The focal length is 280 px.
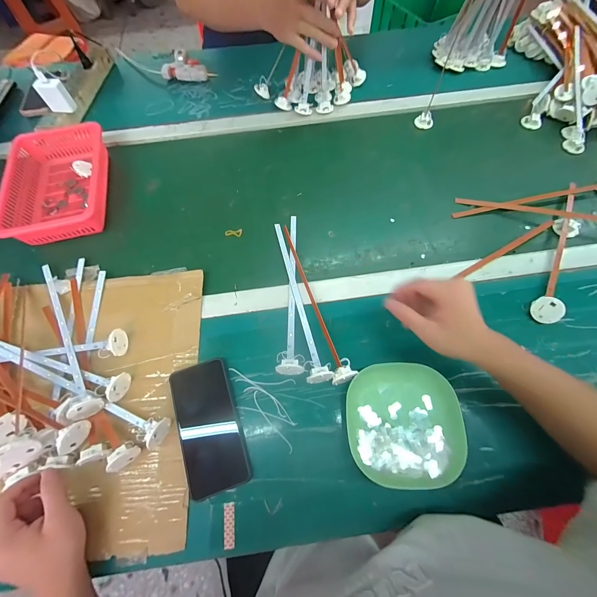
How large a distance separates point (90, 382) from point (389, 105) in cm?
81.7

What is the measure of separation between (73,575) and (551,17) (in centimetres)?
135.7

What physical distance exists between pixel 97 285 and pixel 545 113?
0.98 m

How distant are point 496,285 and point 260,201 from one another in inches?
17.08

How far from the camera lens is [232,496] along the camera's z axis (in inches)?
14.20

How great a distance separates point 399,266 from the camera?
482 mm

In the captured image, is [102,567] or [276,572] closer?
[102,567]

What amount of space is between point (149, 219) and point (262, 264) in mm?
254

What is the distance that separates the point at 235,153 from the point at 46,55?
1.53 metres

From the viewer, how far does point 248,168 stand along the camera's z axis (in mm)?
585

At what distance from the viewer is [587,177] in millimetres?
549

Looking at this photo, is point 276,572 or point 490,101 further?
point 490,101

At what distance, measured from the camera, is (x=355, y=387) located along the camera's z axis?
0.38 m

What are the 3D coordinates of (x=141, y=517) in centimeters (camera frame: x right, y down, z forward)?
(-19.6, 27.4, 35.1)

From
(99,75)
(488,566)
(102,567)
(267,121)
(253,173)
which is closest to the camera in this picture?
(488,566)

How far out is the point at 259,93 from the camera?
2.154 feet

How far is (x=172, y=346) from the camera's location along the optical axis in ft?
1.40

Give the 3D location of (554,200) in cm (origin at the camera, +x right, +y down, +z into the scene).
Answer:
(48.5, -18.5, 53.3)

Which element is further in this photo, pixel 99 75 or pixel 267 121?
pixel 99 75

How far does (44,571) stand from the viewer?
293 millimetres

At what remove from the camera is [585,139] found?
1.921 ft

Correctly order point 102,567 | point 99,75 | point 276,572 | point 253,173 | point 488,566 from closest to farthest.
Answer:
1. point 488,566
2. point 102,567
3. point 276,572
4. point 253,173
5. point 99,75

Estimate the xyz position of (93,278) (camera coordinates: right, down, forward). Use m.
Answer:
(-0.354, -0.034, 0.486)
